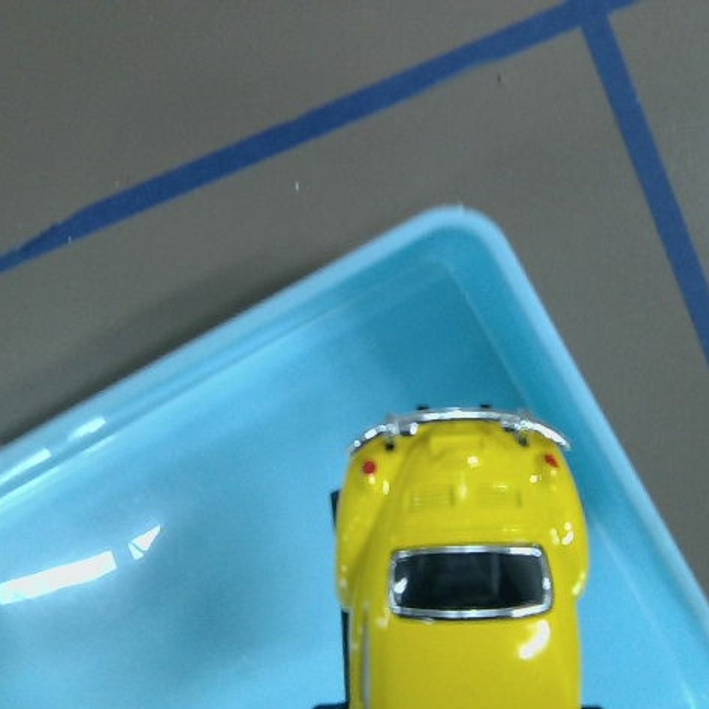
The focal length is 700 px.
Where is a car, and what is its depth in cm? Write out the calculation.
Location: (462, 534)
Edge pixels: (335, 569), (587, 564)
Size in pixels = √((587 − 335)² + (569 − 564)²) = 252 px
Actual size ≈ 4.7 cm
Distance = focal length × actual size / size in pixels = 700 × 4.7 / 252 = 13.1 cm
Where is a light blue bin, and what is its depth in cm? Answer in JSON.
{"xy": [127, 566], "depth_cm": 26.7}
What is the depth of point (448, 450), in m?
0.131
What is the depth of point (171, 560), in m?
0.267
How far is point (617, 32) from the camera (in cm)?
24.9
